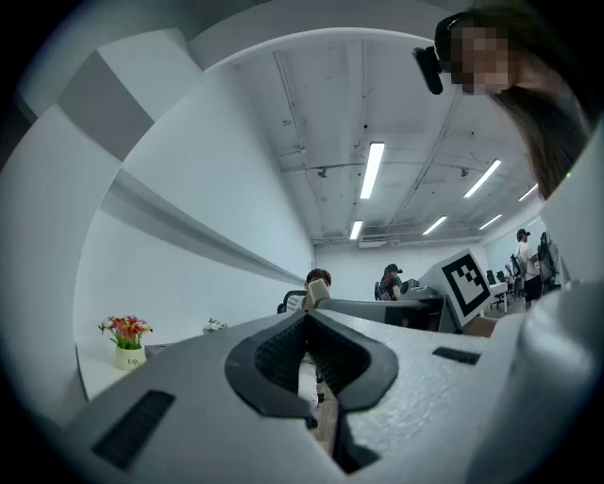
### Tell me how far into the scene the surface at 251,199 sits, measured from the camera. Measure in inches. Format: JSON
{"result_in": 53.6}

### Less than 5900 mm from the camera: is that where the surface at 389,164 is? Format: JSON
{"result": true}

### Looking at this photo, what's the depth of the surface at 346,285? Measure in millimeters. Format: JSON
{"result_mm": 5070}

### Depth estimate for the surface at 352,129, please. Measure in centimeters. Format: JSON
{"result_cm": 171.6}

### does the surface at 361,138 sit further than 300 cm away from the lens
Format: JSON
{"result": false}

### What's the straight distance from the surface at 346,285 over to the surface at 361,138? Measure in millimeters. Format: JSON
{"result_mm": 4616}

